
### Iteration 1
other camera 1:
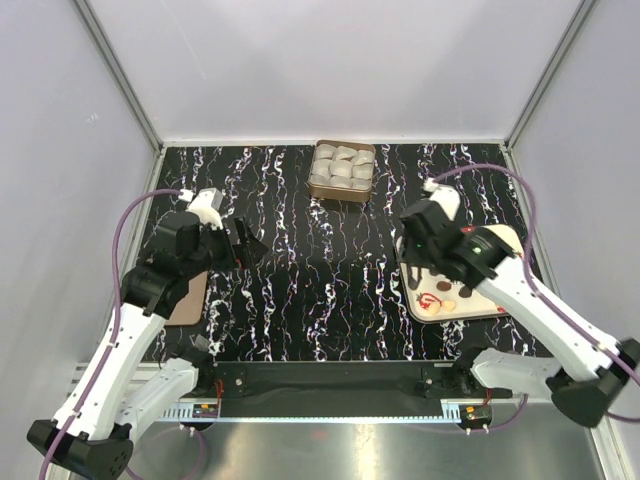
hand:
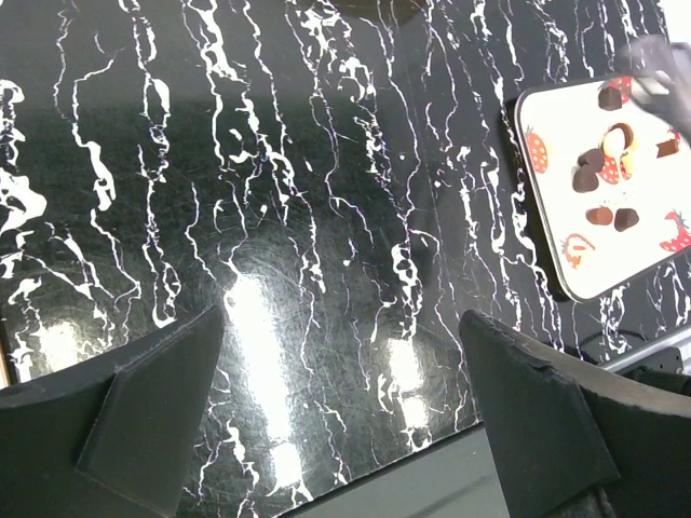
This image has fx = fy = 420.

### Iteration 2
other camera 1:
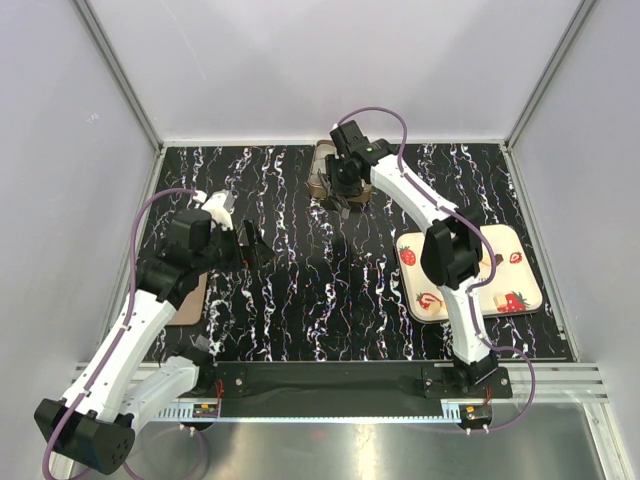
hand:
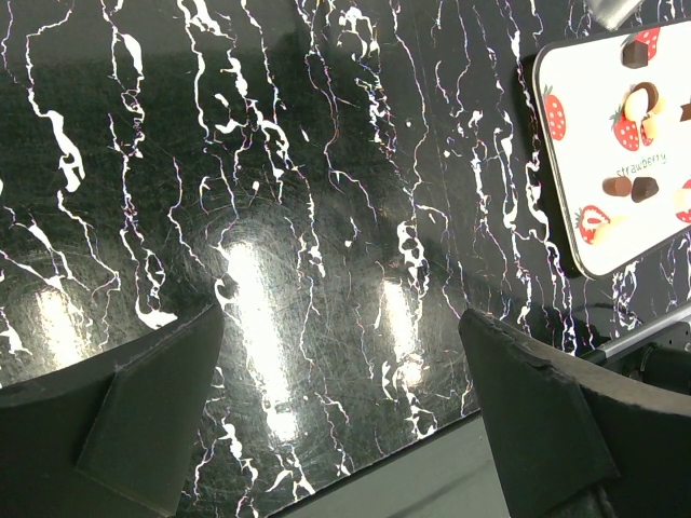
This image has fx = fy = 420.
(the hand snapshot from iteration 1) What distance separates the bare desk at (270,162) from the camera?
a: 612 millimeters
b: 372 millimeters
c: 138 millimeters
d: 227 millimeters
b
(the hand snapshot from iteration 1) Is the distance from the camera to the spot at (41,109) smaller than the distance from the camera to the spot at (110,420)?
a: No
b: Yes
a
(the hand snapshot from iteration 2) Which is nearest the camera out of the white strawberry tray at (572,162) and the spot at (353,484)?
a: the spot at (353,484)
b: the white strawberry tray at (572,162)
a
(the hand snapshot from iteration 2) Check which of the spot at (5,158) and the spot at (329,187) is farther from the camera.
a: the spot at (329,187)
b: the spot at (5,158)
a
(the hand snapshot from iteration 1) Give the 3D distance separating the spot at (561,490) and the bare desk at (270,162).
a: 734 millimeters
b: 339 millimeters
b
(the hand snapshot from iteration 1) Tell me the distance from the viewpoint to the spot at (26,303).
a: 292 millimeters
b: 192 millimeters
a
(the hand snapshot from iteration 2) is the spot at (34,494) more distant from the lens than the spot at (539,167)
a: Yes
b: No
b
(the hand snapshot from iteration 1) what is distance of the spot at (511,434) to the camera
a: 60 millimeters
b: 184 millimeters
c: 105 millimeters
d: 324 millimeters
c
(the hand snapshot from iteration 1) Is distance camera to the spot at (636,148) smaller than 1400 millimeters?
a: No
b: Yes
b
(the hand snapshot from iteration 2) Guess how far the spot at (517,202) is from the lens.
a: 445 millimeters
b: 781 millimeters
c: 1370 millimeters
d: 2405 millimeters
a
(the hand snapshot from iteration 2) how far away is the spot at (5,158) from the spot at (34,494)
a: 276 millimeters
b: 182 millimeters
a
